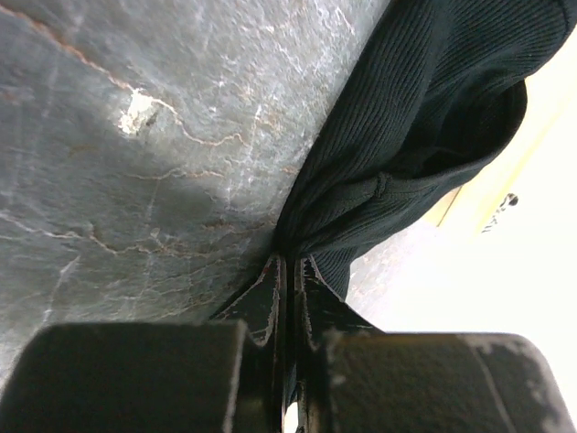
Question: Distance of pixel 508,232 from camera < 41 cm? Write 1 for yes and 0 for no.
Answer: 0

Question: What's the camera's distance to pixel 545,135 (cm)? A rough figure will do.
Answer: 43 cm

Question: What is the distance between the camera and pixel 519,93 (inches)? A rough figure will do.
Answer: 6 in

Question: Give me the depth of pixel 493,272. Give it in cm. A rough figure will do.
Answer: 68 cm

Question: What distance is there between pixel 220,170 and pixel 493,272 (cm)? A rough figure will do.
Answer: 72 cm

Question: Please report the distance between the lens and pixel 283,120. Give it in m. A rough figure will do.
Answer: 0.11 m

